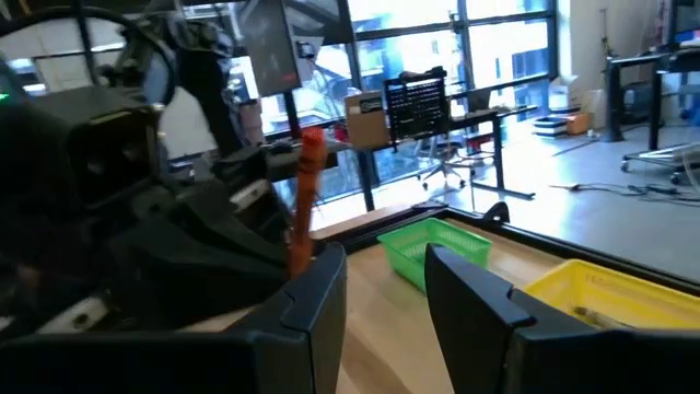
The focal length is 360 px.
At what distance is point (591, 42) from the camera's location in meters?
4.639

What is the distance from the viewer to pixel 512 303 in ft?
0.222

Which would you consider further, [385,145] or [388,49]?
[388,49]

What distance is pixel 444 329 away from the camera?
3.45 inches

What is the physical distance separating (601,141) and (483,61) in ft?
5.840

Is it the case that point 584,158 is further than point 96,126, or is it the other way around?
point 584,158

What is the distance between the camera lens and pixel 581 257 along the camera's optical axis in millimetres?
503

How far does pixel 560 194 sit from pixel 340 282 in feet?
11.474

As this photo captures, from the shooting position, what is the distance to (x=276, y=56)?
3.566 feet

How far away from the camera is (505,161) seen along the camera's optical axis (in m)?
4.330

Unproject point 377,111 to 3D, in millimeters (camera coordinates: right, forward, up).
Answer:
(141, 2412, 589)

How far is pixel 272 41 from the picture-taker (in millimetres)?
1083

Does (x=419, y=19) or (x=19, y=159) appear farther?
(x=419, y=19)

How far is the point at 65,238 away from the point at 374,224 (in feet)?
2.000

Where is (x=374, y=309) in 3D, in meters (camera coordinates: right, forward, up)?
(0.024, 0.494, -0.155)

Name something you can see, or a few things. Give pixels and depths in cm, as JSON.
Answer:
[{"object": "crayon", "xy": [303, 197], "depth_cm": 13.5}]

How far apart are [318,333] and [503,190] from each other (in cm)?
361.6

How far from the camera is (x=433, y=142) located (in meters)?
3.903
